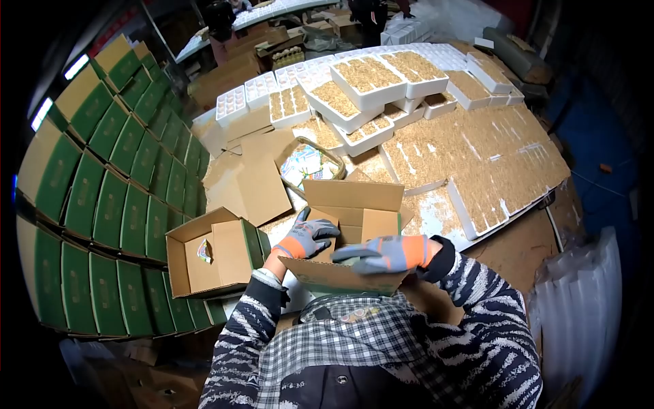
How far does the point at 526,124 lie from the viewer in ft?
2.464

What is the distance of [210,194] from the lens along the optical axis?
0.781 metres

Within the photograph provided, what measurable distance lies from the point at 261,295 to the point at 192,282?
1.017 ft

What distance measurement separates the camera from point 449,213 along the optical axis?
69.2 centimetres

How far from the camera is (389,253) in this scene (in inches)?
12.81

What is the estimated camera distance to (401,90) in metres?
0.595

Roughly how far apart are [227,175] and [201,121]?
58.6cm

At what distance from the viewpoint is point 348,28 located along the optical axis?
5.986 feet

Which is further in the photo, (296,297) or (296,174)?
(296,174)

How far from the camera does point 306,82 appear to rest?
2.800ft

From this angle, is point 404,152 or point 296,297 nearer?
point 296,297

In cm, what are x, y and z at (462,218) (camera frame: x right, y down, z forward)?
(45.3, 6.1, 64.8)

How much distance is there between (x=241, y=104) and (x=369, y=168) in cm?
75.1

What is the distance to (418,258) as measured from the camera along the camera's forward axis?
1.032ft

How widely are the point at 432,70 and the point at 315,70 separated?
1.891 feet

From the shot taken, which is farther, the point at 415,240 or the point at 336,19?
the point at 336,19

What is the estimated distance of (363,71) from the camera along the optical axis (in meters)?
0.608

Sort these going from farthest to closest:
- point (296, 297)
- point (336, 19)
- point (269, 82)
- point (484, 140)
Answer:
point (336, 19) > point (269, 82) > point (484, 140) > point (296, 297)

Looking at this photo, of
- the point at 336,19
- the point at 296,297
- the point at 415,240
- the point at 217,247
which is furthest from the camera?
the point at 336,19

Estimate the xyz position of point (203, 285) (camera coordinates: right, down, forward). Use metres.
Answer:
(-0.379, 0.239, 0.472)

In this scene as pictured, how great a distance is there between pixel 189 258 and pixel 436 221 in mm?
843

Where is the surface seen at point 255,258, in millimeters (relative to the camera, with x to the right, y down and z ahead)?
(-221, 156, 530)

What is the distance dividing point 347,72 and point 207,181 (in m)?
0.728
